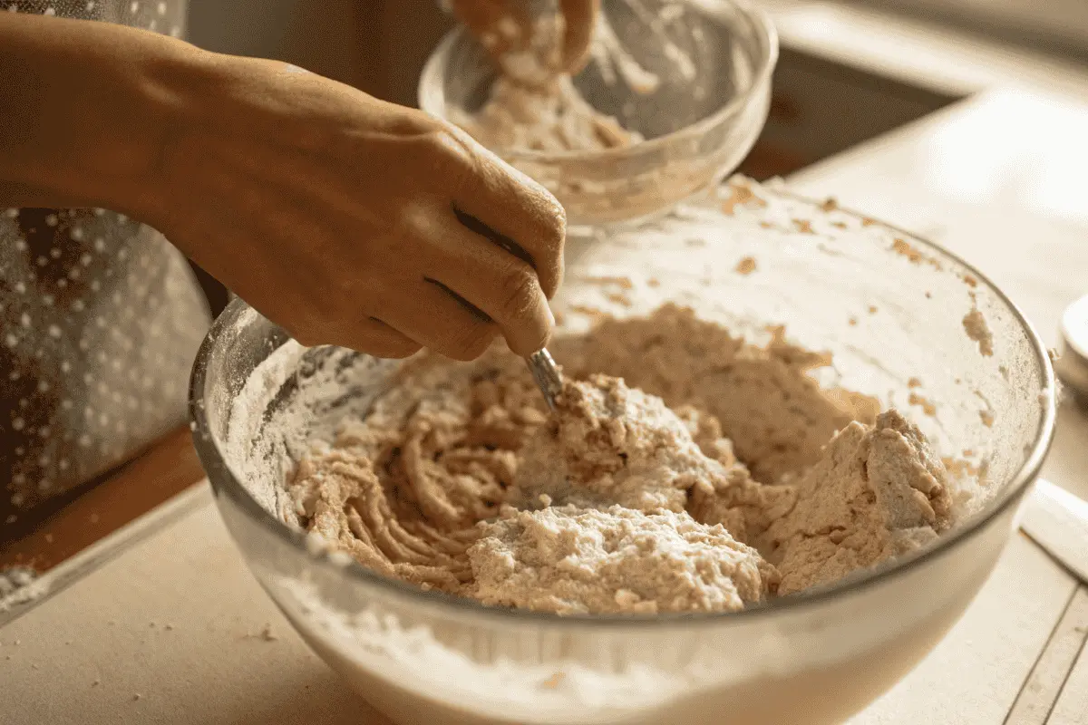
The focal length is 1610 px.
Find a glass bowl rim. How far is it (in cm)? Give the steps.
Location: (640, 621)
Edge pixels: (216, 497), (1038, 470)
Size in the image = √((1038 - 216)² + (497 - 470)²) = 822 px
Actual size ≈ 28.0 cm
Depth = focal length × actual size / size in the image = 1610 × 28.0 / 822 = 54.8 cm
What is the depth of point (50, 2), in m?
0.733
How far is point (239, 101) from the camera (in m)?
0.582
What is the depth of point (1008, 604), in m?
0.716
